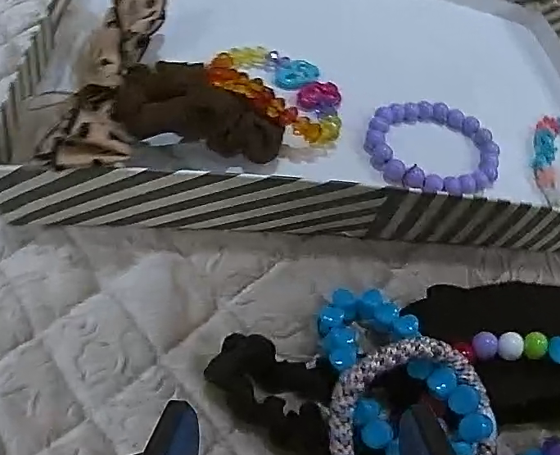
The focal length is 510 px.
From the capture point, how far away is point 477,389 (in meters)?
0.142

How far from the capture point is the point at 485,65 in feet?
0.975

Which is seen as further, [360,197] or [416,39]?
[416,39]

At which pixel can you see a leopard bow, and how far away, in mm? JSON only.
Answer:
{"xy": [128, 30], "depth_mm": 209}

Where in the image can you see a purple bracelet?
(430, 146)

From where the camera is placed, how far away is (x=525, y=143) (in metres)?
0.260

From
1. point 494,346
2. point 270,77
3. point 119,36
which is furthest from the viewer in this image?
point 270,77

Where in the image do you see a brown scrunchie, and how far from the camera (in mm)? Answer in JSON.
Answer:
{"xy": [187, 106], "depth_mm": 193}

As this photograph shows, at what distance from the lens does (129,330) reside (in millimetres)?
165

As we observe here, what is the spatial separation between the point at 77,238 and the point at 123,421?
0.073 meters

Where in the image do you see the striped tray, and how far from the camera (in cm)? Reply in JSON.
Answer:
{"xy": [220, 211], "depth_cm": 18.1}

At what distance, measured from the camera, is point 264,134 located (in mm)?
205

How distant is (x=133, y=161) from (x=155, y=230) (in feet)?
0.116

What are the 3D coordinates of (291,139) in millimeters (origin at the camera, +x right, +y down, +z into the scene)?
(5, -40, 226)

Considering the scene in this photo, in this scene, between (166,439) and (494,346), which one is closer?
(166,439)

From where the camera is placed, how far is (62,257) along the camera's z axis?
177mm

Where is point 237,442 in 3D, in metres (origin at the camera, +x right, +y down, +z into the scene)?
(-0.014, 0.067, 0.149)

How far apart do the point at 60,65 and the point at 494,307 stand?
22.2 centimetres

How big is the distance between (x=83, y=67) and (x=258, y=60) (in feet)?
0.284

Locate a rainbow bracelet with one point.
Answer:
(277, 88)

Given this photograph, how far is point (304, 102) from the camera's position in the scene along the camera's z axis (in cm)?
23.6

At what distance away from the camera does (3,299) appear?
6.42 inches
